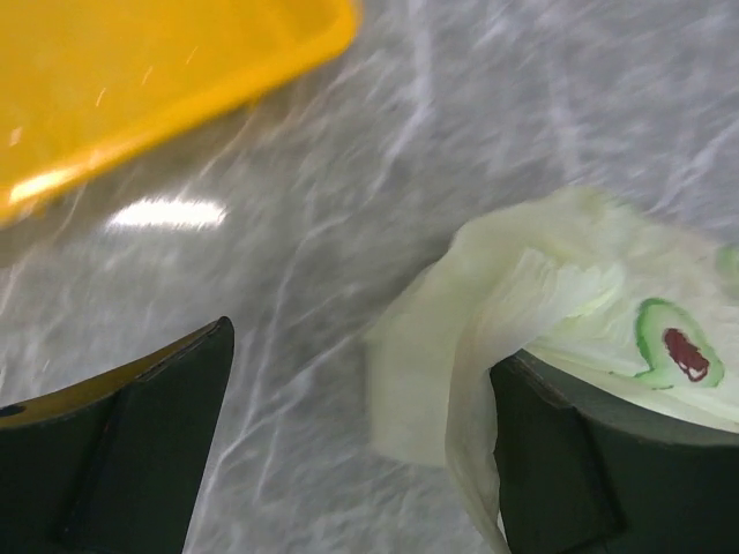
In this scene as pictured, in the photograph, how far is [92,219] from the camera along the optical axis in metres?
0.250

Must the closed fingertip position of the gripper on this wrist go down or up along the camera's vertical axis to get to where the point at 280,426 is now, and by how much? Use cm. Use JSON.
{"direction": "down", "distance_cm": 7.6}

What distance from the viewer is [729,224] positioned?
0.396 m

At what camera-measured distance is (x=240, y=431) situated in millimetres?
281

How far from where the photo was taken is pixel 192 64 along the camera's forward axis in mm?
257

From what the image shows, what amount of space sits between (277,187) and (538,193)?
0.191 m

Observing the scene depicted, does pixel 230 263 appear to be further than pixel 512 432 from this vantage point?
Yes

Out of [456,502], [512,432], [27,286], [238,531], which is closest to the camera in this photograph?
[512,432]

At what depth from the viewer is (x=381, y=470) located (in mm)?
311

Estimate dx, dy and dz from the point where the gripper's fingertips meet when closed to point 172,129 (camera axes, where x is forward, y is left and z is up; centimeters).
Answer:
(5.6, 8.3, 8.6)

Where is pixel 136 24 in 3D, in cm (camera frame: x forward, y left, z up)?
(24.8, 12.8, 14.2)

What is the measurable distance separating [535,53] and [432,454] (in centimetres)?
29.9

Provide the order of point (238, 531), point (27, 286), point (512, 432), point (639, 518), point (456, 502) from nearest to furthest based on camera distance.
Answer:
1. point (639, 518)
2. point (512, 432)
3. point (27, 286)
4. point (238, 531)
5. point (456, 502)

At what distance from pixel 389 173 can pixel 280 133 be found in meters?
0.075

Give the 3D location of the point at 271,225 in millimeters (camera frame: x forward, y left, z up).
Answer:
(279, 59, 34)

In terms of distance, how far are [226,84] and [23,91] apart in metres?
0.118

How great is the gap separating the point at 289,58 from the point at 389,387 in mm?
209

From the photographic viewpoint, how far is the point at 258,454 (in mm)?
285

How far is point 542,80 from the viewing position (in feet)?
1.083

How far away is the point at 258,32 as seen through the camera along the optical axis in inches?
10.46

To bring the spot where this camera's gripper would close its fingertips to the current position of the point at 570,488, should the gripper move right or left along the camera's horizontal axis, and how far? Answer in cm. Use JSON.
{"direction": "right", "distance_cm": 4.0}

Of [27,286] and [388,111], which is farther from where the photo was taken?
[388,111]

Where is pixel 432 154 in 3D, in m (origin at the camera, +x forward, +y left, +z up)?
(0.308, -0.044, 0.086)

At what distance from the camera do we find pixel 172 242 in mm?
263

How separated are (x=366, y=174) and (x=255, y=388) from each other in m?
0.154

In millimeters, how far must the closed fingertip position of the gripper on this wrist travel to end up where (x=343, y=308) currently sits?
147

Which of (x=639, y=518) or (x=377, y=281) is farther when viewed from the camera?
(x=377, y=281)
